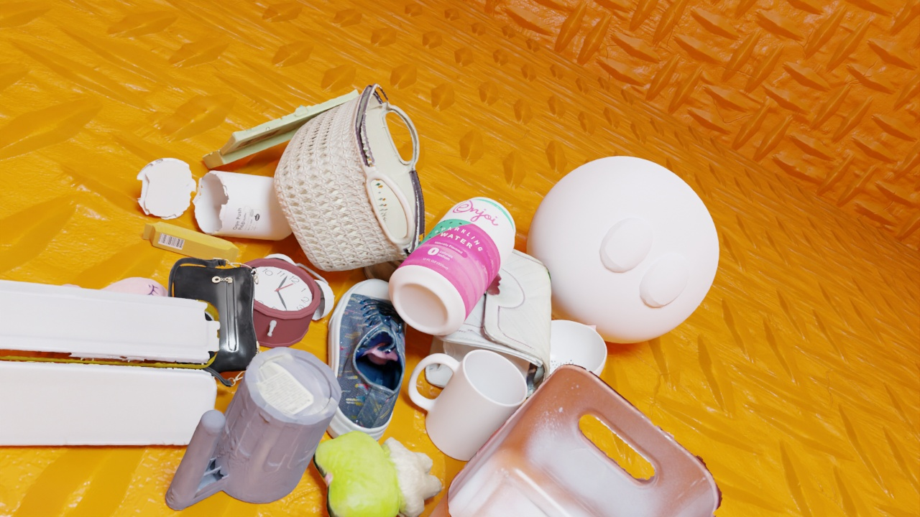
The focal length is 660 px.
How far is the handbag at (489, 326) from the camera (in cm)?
79.7
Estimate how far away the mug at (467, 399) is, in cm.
68.3
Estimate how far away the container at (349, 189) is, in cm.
80.2
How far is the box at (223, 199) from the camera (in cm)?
75.9
